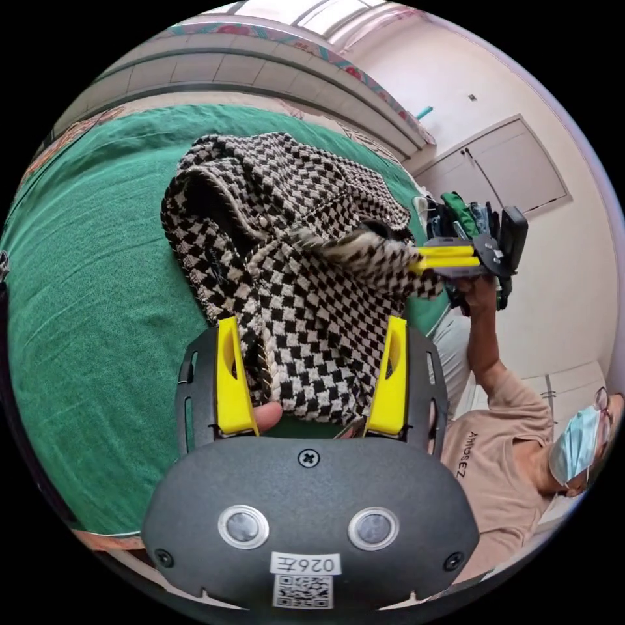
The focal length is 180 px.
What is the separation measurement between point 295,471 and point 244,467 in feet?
0.054

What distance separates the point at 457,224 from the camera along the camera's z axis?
0.589 metres

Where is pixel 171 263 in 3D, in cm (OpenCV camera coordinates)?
(-18.8, -7.1, 19.2)

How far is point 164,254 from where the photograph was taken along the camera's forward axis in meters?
0.188

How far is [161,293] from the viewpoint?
180mm

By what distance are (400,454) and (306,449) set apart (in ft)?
0.101

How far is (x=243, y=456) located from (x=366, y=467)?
3.9 centimetres

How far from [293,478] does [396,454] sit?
0.033 meters

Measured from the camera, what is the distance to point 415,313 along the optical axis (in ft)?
1.492

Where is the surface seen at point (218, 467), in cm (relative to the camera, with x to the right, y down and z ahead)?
(-3.1, 4.8, 4.2)

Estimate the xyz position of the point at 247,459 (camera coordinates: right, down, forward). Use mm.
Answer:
(-21, 45, 46)

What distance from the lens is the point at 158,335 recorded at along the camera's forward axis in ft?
0.569

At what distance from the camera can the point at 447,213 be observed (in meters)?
0.630

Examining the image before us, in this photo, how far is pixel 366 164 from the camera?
2.044 feet

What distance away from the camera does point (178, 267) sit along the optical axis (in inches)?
7.72

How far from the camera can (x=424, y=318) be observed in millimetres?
476

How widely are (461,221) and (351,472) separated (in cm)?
94.7
